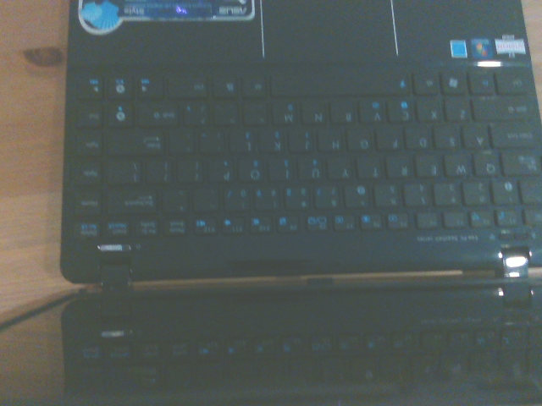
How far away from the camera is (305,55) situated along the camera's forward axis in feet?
1.070

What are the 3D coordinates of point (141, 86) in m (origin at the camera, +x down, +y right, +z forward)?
(-0.075, -0.078, 0.316)

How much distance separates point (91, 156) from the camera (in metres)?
0.309

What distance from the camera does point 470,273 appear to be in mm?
320

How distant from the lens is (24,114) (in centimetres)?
32.4

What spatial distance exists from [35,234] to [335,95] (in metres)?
0.204

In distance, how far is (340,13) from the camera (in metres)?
0.332

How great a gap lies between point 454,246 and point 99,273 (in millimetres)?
213

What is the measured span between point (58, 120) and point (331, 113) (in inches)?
6.74

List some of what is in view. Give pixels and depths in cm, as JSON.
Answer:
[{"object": "laptop", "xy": [288, 168], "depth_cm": 31.4}]

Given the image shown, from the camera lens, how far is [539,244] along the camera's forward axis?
1.048ft

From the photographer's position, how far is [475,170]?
1.058 ft

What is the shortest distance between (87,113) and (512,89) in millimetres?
268

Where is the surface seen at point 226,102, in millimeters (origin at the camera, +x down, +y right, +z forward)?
(-66, -26, 318)

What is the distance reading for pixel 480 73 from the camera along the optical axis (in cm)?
33.2
